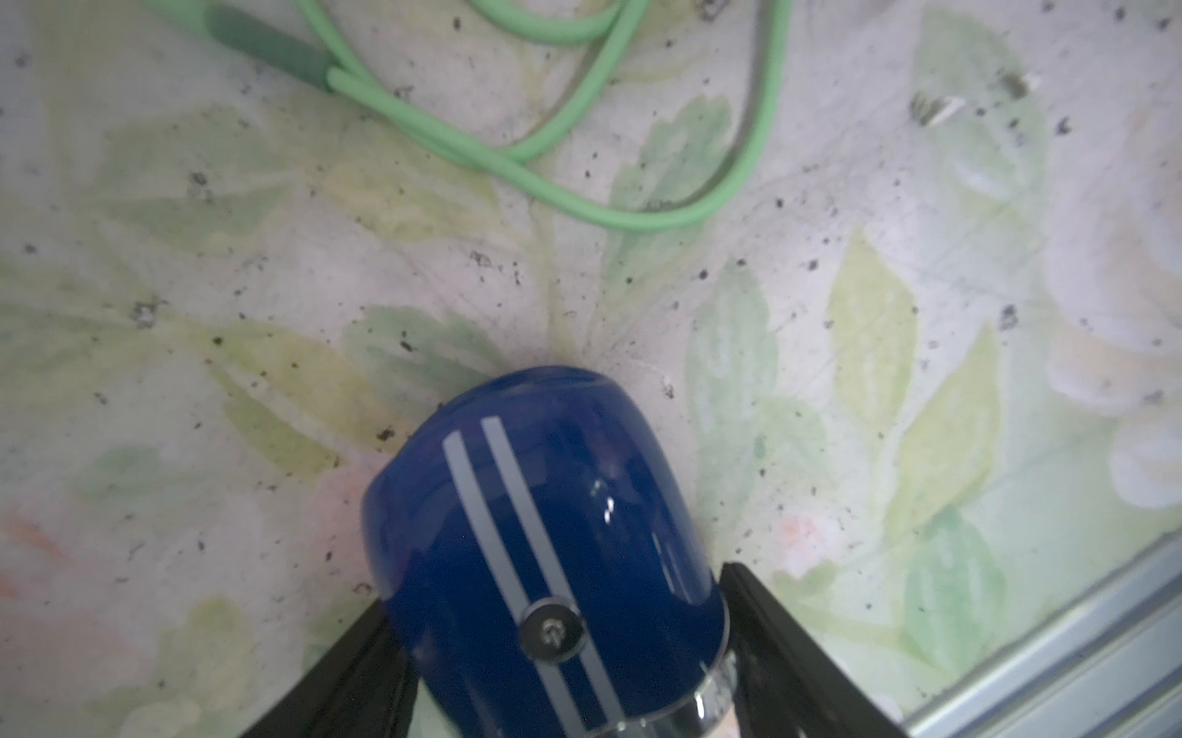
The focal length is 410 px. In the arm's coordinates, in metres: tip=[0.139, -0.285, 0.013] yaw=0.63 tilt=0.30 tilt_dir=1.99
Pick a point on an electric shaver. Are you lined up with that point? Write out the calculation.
Electric shaver: pixel (544, 550)
Where the gripper would land: (579, 591)
Offset right in the image ≈ -0.007 m
Offset up in the image ≈ 0.028 m
Image right, in the arm's axes = (cos(yaw), sin(yaw)) = (cos(0.63), sin(0.63)) = (0.808, 0.589)
Image up, in the arm's axes = (-sin(yaw), cos(yaw)) = (-0.589, 0.808)
Move = offset right * image right + offset up * image up = -0.007 * (0.808, 0.589) + 0.028 * (-0.589, 0.808) = (-0.022, 0.019) m
New position = tip + move = (0.139, -0.285) + (-0.022, 0.019) = (0.117, -0.266) m
Length of the move = sqrt((-0.022)^2 + 0.019^2) = 0.029 m
Lined up (within 0.02 m)? 0.029 >= 0.02, so no
